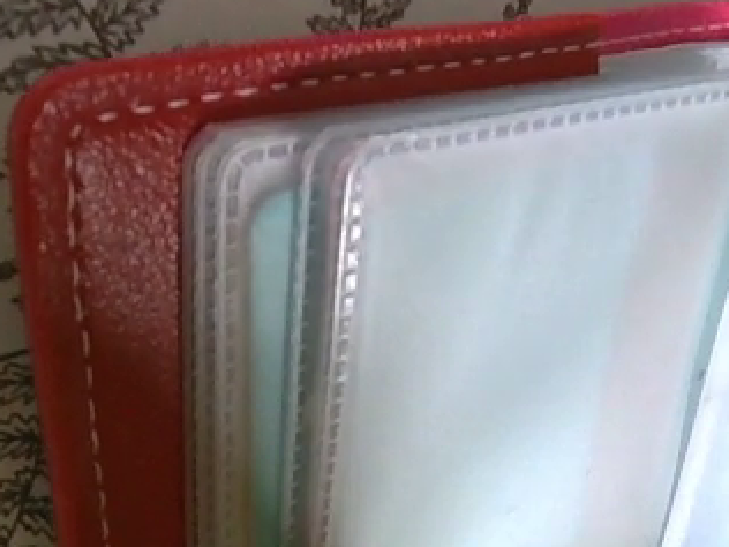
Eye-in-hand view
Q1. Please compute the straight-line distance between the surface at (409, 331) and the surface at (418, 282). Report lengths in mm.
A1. 5 millimeters

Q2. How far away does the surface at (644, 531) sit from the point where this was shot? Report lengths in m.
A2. 0.124 meters

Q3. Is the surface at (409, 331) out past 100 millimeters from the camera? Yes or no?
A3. no

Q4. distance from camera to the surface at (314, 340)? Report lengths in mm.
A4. 75 millimeters

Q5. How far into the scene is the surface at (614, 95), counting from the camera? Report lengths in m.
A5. 0.087 meters

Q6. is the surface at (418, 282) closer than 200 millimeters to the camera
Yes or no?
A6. yes

